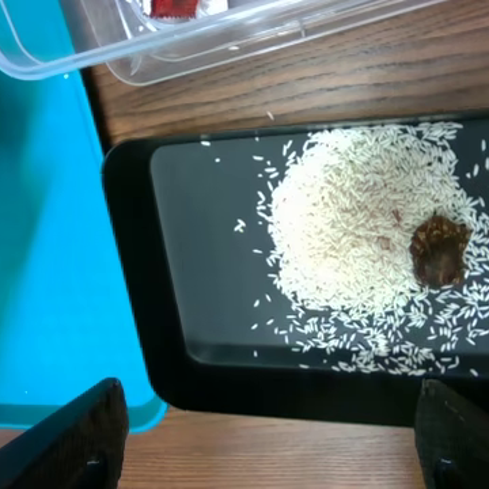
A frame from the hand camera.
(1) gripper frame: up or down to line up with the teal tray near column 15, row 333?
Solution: In the gripper's own frame, pointing straight at the teal tray near column 15, row 333 requires the gripper to move down.
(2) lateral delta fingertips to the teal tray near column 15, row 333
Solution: I'd say 21.5cm to the left.
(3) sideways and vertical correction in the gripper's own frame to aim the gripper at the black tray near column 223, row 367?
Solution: It's 3.6cm to the left and 15.2cm down in the gripper's frame.
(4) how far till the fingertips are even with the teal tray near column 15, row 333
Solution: Something like 23.0cm.
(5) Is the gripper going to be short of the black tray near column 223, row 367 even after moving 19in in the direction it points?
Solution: nope
